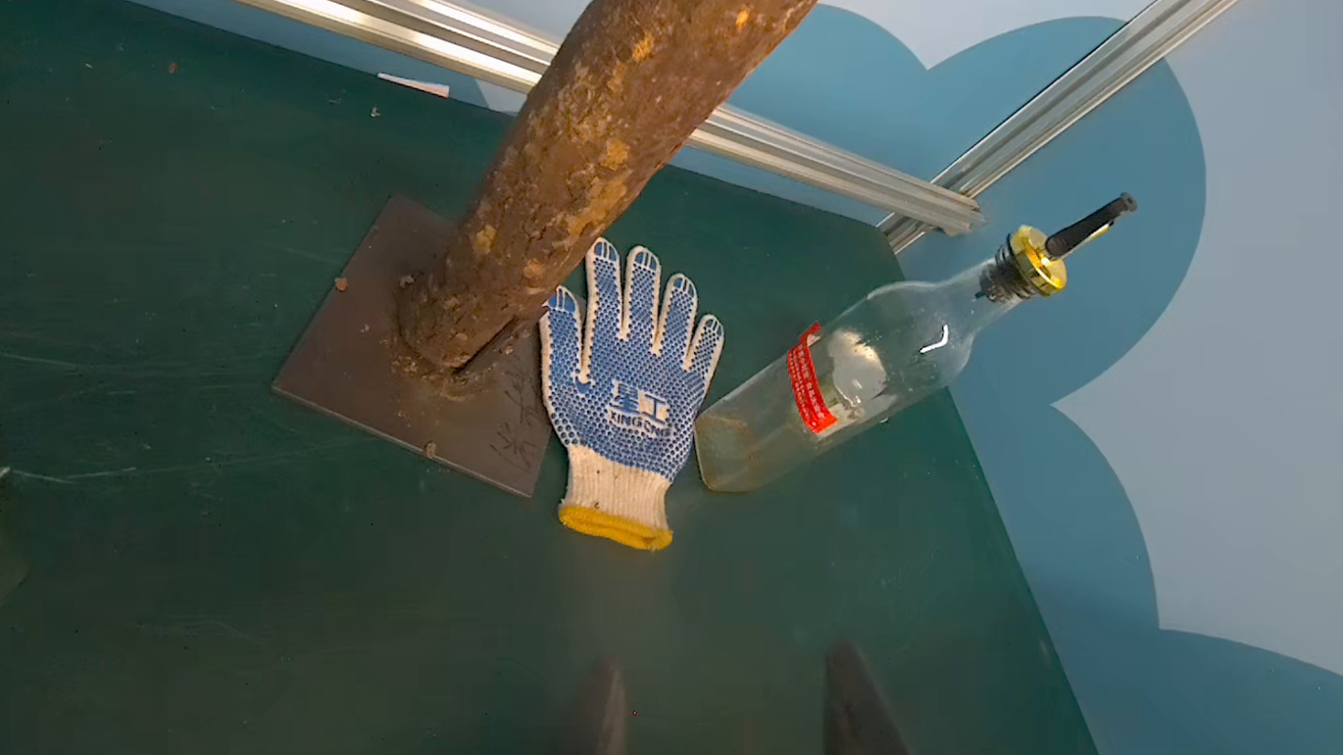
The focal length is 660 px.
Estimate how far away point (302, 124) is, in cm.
39.4
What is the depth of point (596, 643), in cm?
36.1
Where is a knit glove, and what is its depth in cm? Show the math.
Position in the image: (630, 363)
Opposite edges: (579, 531), (651, 254)
Span in pixels = sqrt((651 - 579)^2 + (531 - 254)^2) = 286 px
Actual span: about 20.2 cm
Depth = focal length * actual span / span in pixels = 660 * 20.2 / 286 = 46.6 cm
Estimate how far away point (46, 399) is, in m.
0.27
